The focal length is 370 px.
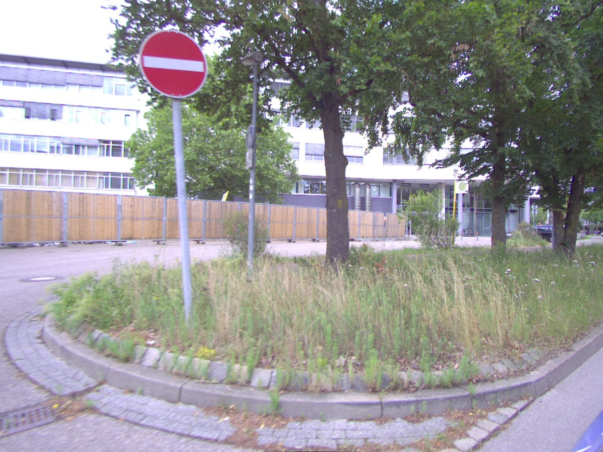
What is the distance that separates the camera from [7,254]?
1285 cm

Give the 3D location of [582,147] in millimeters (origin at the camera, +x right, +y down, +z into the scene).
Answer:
(8400, -2239, 10794)

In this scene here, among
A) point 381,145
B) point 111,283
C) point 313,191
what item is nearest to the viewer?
point 111,283

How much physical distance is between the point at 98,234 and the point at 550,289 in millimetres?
16477

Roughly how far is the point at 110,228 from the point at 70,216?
5.19 feet

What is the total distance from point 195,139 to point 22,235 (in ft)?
44.2

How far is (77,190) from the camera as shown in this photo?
42.3m

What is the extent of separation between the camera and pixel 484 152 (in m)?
10.9

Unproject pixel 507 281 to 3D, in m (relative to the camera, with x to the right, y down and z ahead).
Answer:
(3.28, 0.85, 5.83)

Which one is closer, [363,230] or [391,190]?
[363,230]

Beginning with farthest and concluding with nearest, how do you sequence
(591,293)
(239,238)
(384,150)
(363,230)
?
(363,230) > (384,150) > (239,238) > (591,293)

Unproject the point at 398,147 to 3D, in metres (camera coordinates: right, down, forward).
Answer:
(3.77, -2.92, 14.24)

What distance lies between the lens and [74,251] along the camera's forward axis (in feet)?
47.3

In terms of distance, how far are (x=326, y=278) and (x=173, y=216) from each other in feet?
44.2

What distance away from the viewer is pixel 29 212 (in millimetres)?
14868

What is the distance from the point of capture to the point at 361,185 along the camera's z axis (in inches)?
1776

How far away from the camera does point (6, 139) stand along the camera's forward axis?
41570 millimetres

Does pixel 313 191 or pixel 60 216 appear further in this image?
pixel 313 191

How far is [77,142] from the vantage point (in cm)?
4231

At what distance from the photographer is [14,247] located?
14.7m

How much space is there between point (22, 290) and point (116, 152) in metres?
46.6

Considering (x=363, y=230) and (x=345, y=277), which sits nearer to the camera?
(x=345, y=277)

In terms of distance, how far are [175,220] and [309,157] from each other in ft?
103
